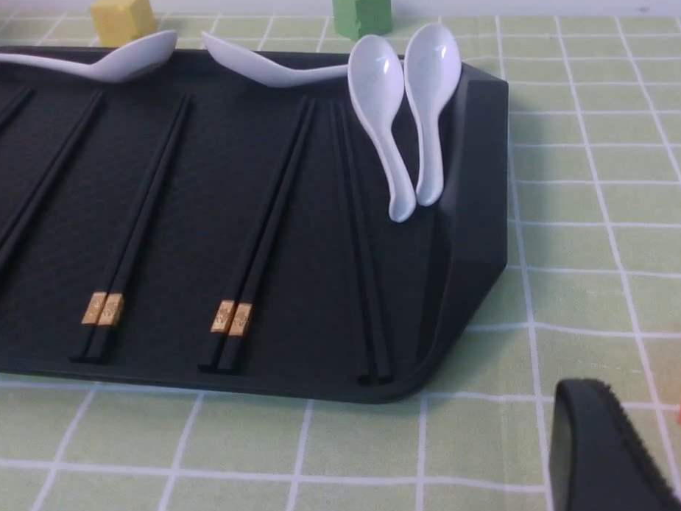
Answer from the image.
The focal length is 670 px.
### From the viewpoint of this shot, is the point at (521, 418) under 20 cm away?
nope

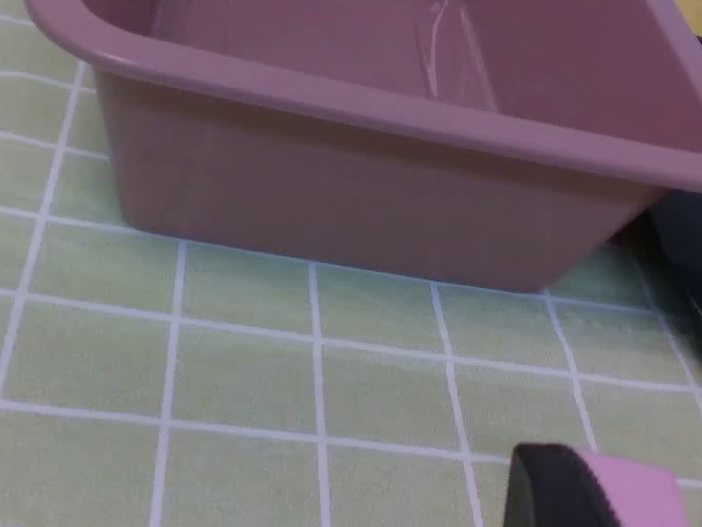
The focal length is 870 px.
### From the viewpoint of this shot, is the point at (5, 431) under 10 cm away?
nope

